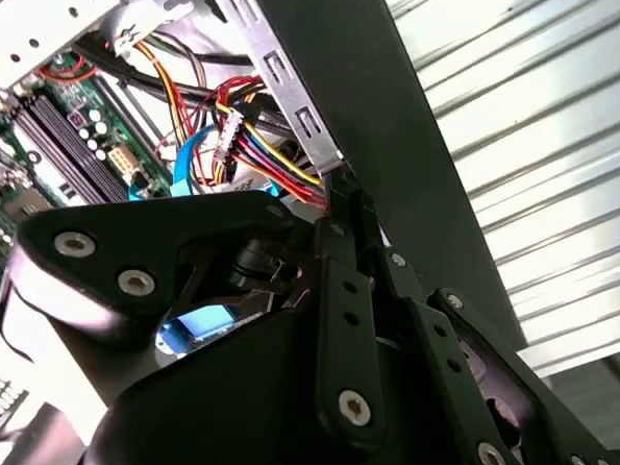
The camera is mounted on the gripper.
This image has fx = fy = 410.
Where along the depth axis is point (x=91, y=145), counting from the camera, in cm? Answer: 31.0
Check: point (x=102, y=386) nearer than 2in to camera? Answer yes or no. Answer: No.
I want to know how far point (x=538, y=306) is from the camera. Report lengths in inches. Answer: 16.3
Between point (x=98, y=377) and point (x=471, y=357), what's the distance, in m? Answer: 0.091
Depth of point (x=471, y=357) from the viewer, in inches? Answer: 4.4
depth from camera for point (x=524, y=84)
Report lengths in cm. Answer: 31.1
